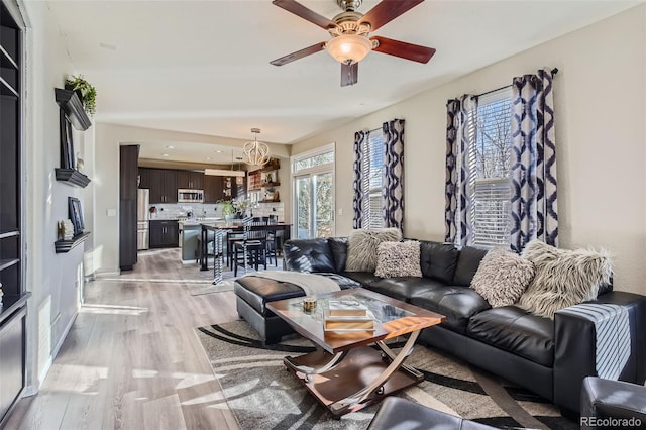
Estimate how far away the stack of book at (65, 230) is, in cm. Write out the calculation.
Edge pixels: (66, 218), (66, 240)
Physical size ≈ 19.3 cm
Apparent size = 240 − 218 = 22 px
Focal length ≈ 340 px
Depth = focal length × physical size / apparent size = 340 × 19.3 / 22 = 298.3 cm
